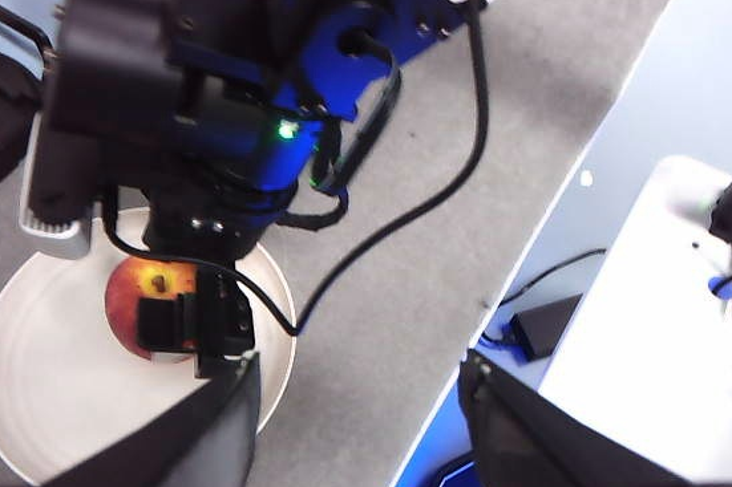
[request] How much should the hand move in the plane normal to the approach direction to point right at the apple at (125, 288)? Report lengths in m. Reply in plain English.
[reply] In the gripper's own frame, pointing the fingers straight at the apple at (125, 288) calls for a shift of 0.132 metres to the left and 0.068 metres down.
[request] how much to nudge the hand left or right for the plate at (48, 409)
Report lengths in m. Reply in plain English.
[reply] 0.202 metres to the left to line up with the plate at (48, 409).
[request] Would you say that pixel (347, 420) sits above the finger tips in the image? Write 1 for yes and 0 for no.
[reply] 0.
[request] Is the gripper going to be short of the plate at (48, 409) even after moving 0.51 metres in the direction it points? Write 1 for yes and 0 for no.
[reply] 0
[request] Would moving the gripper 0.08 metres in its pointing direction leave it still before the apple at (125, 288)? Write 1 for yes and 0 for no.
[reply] 1
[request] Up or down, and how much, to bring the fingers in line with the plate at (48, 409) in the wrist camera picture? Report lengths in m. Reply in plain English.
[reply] It's 0.162 metres down.
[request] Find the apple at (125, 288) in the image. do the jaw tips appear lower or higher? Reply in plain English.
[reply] In the image, the jaw tips appear lower than the apple at (125, 288).
